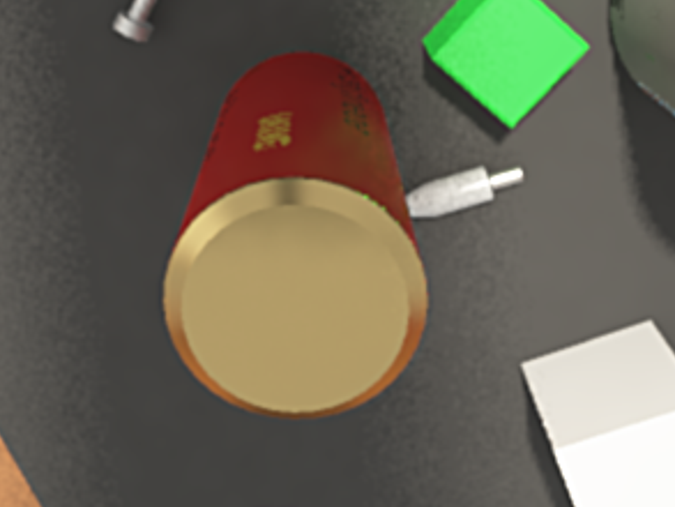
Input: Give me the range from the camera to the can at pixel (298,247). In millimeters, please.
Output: 205 mm
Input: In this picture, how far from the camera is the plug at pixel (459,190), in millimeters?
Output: 331 mm
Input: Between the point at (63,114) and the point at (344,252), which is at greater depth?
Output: the point at (63,114)
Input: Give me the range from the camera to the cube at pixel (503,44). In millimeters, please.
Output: 294 mm
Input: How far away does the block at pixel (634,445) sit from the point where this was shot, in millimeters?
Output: 317 mm
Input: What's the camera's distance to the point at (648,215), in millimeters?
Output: 347 mm
